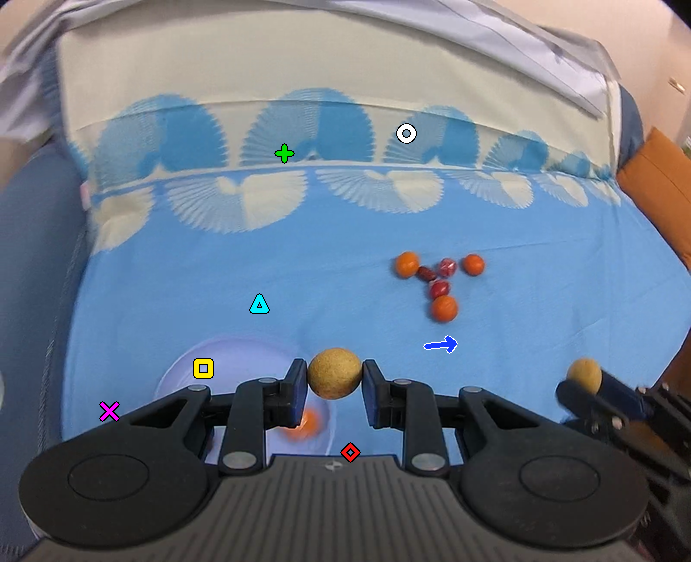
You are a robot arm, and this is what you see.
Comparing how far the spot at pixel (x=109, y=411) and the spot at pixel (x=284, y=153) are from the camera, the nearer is the spot at pixel (x=109, y=411).
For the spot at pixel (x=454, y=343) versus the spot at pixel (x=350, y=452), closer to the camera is the spot at pixel (x=350, y=452).
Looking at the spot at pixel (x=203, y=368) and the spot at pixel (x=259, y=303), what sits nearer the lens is the spot at pixel (x=203, y=368).
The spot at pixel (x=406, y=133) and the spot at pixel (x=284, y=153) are 27.3 cm apart.
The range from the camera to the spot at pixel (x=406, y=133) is 64.3 cm.
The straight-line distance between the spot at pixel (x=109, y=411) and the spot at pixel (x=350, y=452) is 29.2 cm.
